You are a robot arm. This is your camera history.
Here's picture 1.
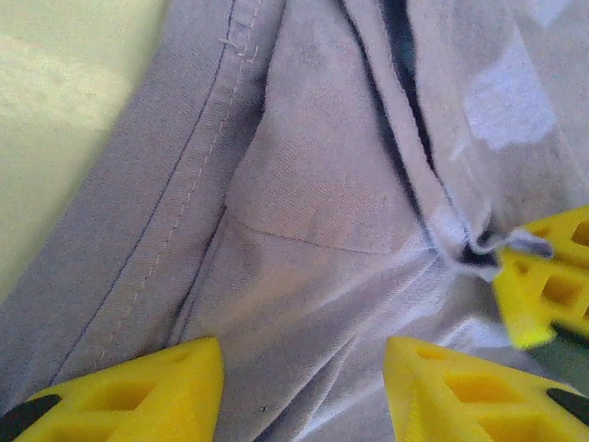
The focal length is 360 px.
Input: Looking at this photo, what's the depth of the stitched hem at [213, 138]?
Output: 0.087 m
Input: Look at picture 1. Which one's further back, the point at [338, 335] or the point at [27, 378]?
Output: the point at [338, 335]
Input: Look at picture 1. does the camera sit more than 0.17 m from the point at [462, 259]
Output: no
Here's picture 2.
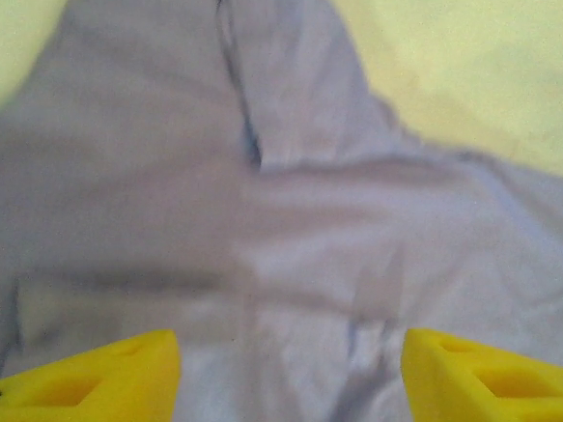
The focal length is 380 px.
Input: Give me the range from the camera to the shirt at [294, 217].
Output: 0.202 m
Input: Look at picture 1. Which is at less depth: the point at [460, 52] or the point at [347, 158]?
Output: the point at [347, 158]
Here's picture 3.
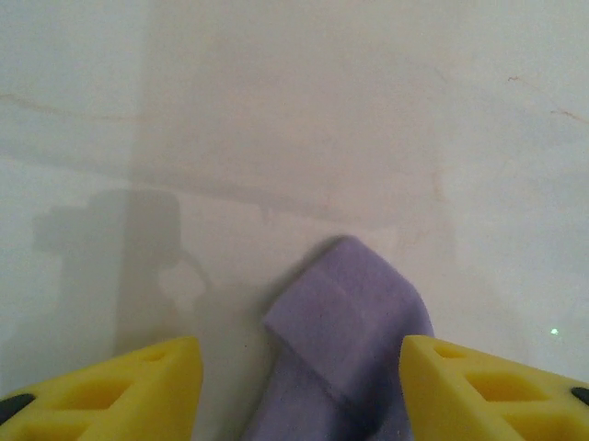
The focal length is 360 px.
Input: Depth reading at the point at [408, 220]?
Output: 0.131 m
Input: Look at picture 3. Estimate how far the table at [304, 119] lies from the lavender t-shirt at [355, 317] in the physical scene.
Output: 0.063 m
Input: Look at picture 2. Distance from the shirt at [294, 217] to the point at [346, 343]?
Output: 0.077 m
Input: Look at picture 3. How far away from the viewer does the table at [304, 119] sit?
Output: 0.114 m
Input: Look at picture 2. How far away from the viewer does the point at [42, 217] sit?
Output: 0.145 m
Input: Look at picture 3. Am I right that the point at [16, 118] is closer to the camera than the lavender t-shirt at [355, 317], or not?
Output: yes
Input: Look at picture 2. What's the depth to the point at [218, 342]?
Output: 0.175 m
